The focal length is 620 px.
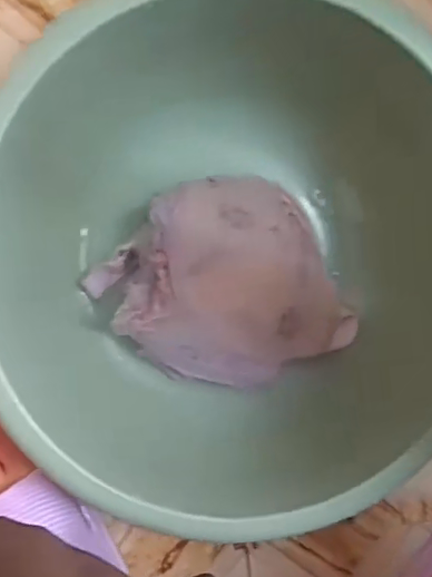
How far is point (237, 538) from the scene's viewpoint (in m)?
0.392

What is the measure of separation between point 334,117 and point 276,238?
0.362 feet

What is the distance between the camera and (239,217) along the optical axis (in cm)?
44.7

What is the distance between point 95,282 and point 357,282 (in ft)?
0.671

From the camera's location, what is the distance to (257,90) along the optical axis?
0.499 meters

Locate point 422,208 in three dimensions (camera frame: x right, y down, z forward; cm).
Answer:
(14.7, -5.5, 46.8)

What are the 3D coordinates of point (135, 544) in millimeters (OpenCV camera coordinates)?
(-68, 216, 500)

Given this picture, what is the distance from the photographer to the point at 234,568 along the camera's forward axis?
1.664ft

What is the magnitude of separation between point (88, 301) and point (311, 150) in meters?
0.208

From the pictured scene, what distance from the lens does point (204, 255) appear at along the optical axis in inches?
17.06

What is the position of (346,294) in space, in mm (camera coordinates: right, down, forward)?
(102, 7, 502)

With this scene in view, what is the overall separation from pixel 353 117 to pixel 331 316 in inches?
5.85

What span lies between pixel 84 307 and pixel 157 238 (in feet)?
0.263

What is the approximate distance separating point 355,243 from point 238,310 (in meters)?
0.118

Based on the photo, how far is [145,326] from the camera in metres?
0.441

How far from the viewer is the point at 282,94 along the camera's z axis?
0.497 meters

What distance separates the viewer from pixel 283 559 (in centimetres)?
51.5

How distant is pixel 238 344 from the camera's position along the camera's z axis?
449 millimetres
